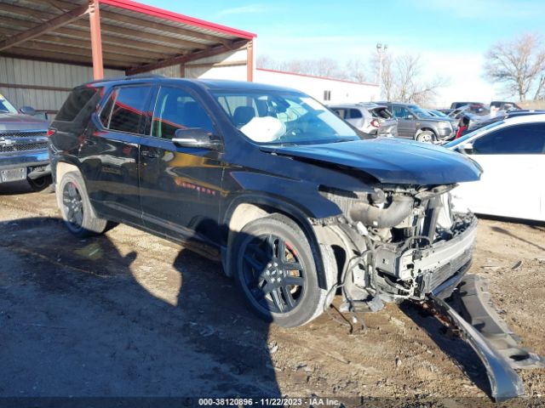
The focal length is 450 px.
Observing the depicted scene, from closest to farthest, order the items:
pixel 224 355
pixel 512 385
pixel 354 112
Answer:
pixel 512 385 → pixel 224 355 → pixel 354 112

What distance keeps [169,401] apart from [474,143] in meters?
5.83

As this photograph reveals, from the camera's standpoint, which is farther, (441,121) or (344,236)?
(441,121)

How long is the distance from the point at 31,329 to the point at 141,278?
1.18 meters

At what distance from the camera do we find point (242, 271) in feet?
12.1

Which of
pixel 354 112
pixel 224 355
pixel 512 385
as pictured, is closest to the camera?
pixel 512 385

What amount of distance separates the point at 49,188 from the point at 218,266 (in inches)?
211

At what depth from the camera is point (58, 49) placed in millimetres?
18344

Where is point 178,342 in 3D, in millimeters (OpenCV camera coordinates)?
(-702, 1032, 3352)

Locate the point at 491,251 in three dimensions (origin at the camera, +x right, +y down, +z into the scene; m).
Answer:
(2.70, 0.58, 5.54)

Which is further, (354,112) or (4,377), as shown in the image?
(354,112)

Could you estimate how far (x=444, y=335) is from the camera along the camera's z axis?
11.6 ft

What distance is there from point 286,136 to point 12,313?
9.06 ft

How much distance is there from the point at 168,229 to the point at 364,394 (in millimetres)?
2410

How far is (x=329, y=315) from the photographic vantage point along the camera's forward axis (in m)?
3.82

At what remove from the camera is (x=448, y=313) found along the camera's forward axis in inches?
126

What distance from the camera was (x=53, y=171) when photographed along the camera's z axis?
19.5ft

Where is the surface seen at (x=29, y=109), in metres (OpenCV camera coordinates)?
(-4.68, -1.83, 8.65)

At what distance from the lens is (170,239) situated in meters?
4.40

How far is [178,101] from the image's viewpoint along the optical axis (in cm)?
423

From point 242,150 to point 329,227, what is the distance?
0.99m

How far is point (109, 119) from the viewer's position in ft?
16.3
